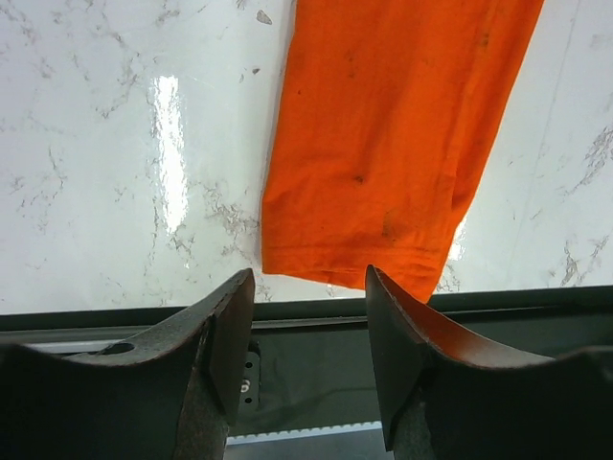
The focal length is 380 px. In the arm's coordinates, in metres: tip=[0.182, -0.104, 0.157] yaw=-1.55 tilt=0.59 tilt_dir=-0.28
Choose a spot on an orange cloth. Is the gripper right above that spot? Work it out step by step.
Orange cloth: at (397, 86)
Spot straight below the gripper: (273, 198)
Offset right in the image ~ 0.092 m
Offset up in the image ~ 0.079 m
Image right, in the arm's axes = (cos(yaw), sin(yaw)) = (cos(-1.55), sin(-1.55)) = (0.021, -1.000)
Image up, in the arm's axes = (-sin(yaw), cos(yaw)) = (1.000, 0.021)
Move = offset right * image right + offset up * image up = 0.092 * (0.021, -1.000) + 0.079 * (1.000, 0.021) = (0.081, -0.090) m
Goal = tip + move = (0.182, -0.104) + (0.081, -0.090) = (0.263, -0.194) m
Distance to move = sqrt(0.081**2 + (-0.090)**2) = 0.121 m
Lined up (within 0.02 m)? 0.121 >= 0.02, so no
